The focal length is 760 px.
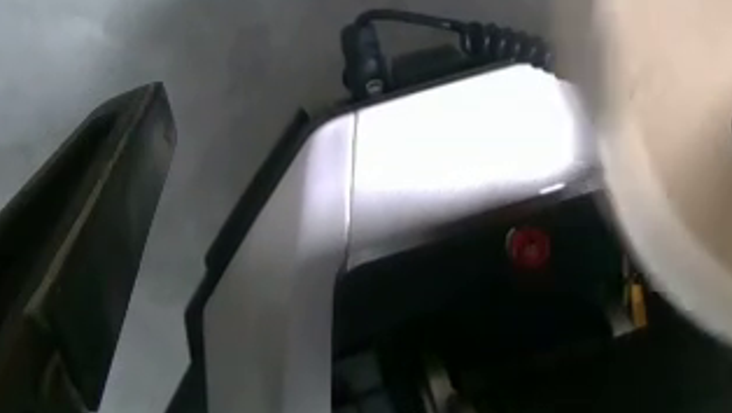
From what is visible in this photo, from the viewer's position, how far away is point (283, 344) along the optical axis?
49.3cm

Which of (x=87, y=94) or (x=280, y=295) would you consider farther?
(x=87, y=94)

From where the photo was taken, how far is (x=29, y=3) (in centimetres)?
62.2

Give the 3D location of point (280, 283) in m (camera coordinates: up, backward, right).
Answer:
(-0.047, -0.480, -0.052)

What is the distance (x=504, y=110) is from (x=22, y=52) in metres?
0.412

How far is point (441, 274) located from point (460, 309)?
30mm

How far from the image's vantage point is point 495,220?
494mm

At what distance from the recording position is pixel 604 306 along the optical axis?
528 millimetres

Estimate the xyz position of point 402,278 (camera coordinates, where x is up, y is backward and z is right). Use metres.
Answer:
(-0.046, -0.496, 0.024)

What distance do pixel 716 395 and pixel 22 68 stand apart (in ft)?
1.867

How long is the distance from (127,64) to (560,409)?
1.488ft

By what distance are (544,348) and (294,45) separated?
33.6 cm

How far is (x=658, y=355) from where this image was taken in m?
0.421

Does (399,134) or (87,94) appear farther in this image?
(87,94)

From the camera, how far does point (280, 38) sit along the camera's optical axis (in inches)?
26.23

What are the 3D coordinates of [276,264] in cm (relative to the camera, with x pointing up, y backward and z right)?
(-3.5, -47.7, -5.5)

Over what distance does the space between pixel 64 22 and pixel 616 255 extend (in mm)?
477

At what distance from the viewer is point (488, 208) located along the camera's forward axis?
0.490 m

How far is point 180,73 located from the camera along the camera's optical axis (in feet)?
2.166

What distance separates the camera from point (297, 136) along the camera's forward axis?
46.4 cm

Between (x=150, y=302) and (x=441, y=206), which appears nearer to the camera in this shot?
(x=441, y=206)
